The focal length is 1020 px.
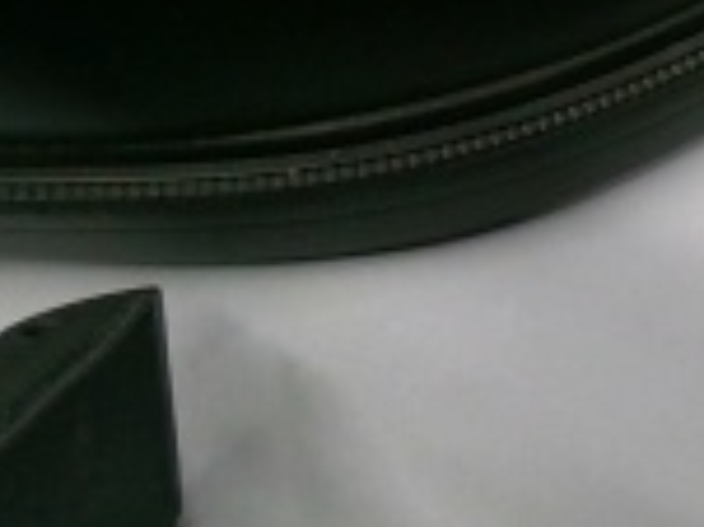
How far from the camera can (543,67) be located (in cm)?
10.2

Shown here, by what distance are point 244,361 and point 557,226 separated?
0.131 ft

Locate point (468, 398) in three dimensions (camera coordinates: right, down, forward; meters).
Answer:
(0.013, 0.015, 0.112)

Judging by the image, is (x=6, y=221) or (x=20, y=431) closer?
(x=20, y=431)

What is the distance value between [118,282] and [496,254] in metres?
0.04

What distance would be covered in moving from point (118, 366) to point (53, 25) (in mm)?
32

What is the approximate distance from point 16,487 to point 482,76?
5.7 centimetres

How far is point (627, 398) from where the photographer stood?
0.11 metres

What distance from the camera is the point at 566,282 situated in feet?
0.38

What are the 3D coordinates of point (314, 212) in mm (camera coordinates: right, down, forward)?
(-3, -5, 107)

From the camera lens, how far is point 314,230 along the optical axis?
11.2 centimetres

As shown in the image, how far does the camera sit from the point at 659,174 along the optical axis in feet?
0.39

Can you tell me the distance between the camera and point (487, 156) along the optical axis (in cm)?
10.5

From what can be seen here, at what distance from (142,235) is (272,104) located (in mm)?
21

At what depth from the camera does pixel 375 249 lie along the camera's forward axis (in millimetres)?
120

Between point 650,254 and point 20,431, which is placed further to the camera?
point 650,254

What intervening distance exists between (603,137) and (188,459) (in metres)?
0.05

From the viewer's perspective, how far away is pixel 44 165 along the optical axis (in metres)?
0.10

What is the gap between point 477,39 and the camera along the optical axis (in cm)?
9.9

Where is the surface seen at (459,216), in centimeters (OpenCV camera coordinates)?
(1.2, -0.5, 11.4)

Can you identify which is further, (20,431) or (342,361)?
(342,361)
